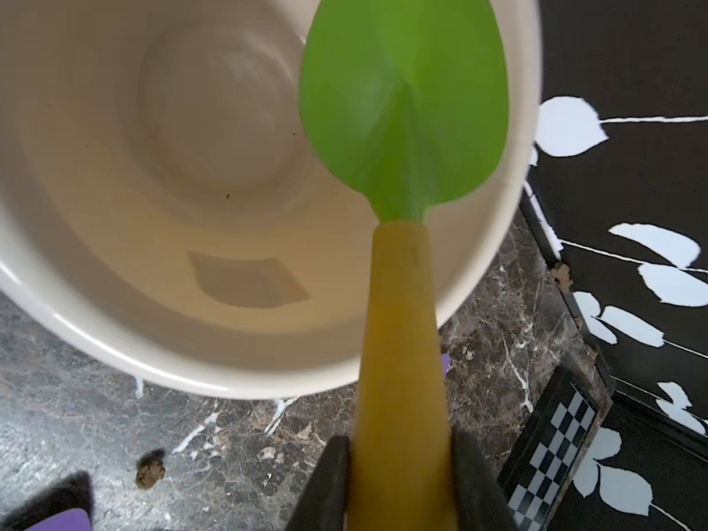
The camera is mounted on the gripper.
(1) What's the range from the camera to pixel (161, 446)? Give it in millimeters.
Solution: Depth: 322 mm.
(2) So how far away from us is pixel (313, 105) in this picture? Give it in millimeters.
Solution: It's roughly 112 mm from the lens.
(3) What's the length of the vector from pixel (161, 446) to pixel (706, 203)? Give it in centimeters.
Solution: I get 50.8 cm.
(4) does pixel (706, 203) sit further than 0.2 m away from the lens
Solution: yes
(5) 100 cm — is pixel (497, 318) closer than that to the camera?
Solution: yes
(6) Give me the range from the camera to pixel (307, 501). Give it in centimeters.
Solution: I'd say 7.0 cm.
